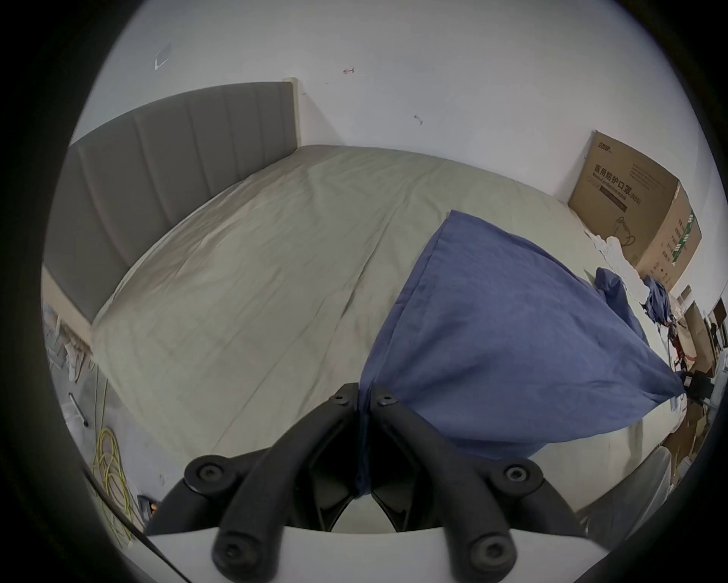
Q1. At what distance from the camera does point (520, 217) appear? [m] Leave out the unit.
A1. 0.486

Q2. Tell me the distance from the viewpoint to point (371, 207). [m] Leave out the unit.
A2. 0.431

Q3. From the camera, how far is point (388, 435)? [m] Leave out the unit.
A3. 0.070

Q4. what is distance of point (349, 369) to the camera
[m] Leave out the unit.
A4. 0.209

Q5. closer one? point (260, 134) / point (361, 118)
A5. point (260, 134)

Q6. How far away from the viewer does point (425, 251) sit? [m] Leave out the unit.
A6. 0.330

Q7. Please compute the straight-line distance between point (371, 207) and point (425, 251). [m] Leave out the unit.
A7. 0.173

